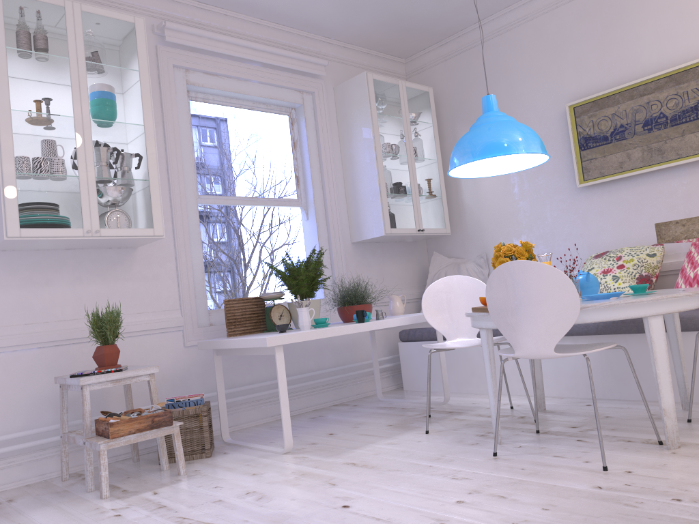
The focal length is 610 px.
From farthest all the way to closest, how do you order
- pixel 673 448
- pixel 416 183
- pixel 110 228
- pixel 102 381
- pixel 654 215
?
pixel 416 183
pixel 654 215
pixel 110 228
pixel 102 381
pixel 673 448

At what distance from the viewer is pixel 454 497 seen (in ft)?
7.24

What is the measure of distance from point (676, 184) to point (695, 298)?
5.44 feet

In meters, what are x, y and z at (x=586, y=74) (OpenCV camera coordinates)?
(1.73, -1.37, 4.42)

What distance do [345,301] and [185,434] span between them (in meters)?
1.32

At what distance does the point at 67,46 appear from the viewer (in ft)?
10.6

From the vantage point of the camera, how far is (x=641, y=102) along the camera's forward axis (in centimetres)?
408

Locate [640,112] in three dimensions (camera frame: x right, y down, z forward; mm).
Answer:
(1965, -1007, 4087)

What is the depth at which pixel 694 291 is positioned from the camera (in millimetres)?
2584

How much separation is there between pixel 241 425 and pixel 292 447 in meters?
0.94

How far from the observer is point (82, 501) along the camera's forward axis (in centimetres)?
270

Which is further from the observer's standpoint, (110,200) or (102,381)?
(110,200)

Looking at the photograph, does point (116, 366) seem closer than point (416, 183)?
Yes

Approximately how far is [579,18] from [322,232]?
8.16 feet

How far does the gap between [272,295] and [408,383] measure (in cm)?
158

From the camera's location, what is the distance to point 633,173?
413 centimetres

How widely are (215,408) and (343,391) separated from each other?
1100 mm

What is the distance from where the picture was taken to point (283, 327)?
11.3ft

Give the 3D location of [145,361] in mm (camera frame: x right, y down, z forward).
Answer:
(-1245, 611, 3698)

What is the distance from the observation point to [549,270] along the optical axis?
244 cm

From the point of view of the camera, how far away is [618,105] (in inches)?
165

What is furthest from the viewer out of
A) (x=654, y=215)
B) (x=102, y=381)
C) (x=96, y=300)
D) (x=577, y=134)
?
(x=577, y=134)

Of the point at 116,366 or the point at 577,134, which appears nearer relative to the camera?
the point at 116,366
